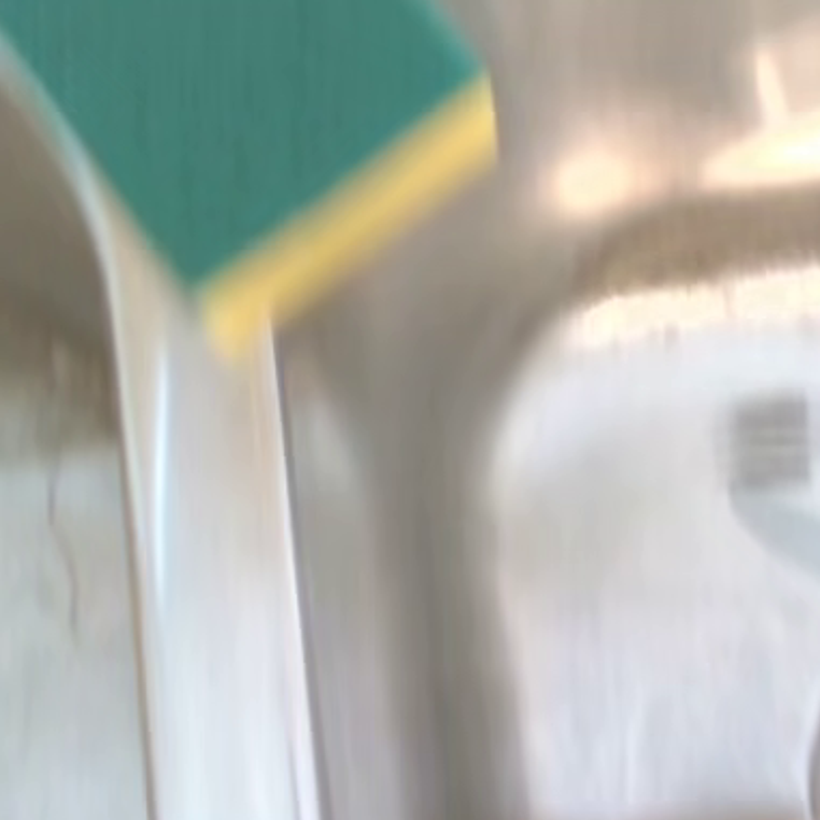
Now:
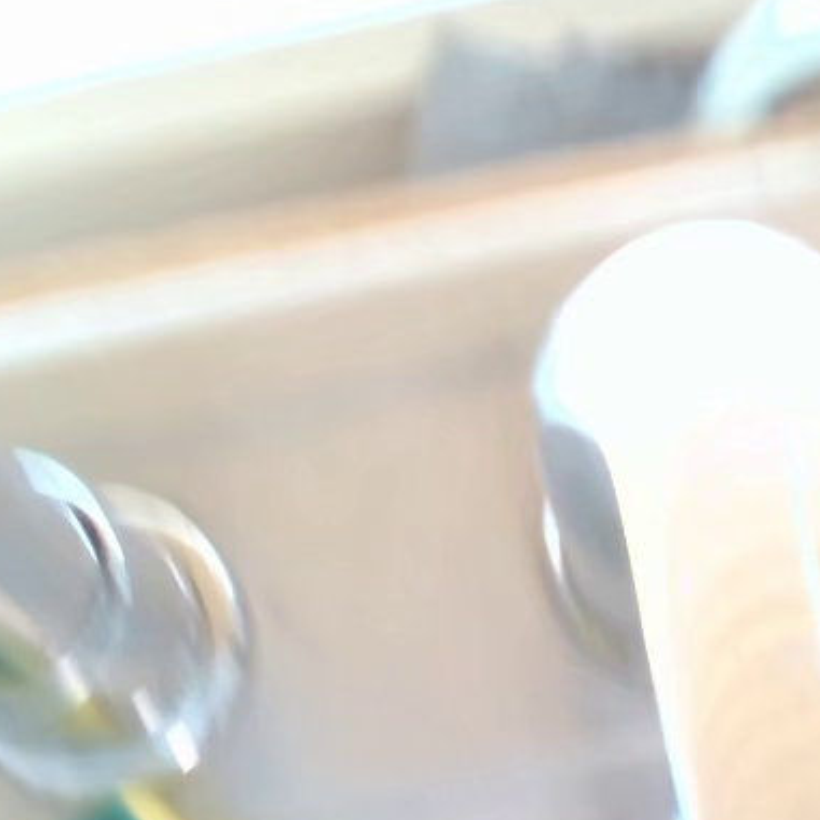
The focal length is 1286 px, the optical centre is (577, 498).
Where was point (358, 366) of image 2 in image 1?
out of view
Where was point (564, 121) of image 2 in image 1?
out of view
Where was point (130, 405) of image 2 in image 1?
out of view
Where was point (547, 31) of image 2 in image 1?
out of view
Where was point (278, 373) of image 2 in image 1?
out of view
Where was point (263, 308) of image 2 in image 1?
out of view
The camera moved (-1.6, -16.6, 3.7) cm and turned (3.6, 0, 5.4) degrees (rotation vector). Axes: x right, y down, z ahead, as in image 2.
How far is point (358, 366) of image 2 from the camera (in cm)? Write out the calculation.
Same point in image 1: out of view, so can't triangulate
Depth by eye ≈ 37.8 cm
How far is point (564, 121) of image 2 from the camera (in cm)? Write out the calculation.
Same point in image 1: out of view, so can't triangulate
Depth by eye ≈ 43.2 cm
